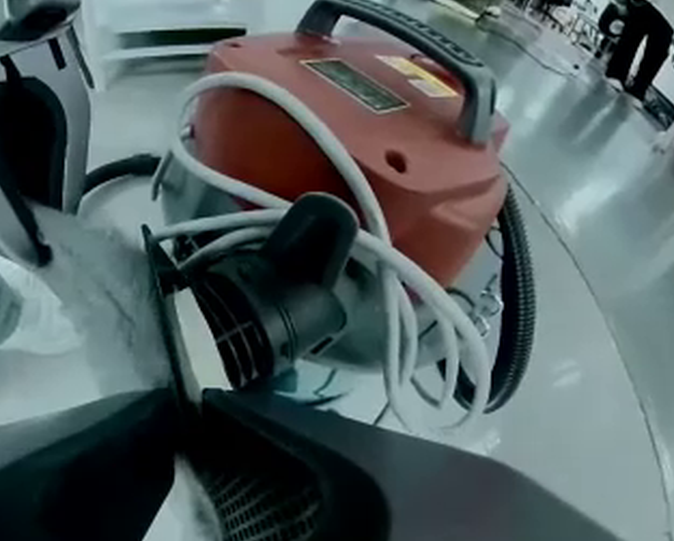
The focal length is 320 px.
Find the distance between point (418, 207) and the camera. Give it in centimetres. Tell me briefly.
Answer: Approximately 15.1 cm.
Looking at this photo, would you say point (136, 117) is nearer to the camera than point (119, 205)?
Answer: No
How far off is point (169, 182) from point (317, 182) in centimetres? Tell me briefly.
Answer: They're about 13.7 cm apart.
Depth to point (261, 298), please. Give it in centimetres. Tell me briefly.
Answer: The depth is 13.0 cm.
Give me the range from the camera to point (317, 182). Give it in centimetres. Tell me briefly.
Answer: It's roughly 14.5 cm from the lens.
At what distance from the camera does point (410, 63) appear in centimetres? Tell me briefly.
Answer: Close to 25.5 cm.
Estimate the camera's range to point (169, 182). Give it in centimetres. Tell me briefly.
Answer: Estimated at 21.5 cm.
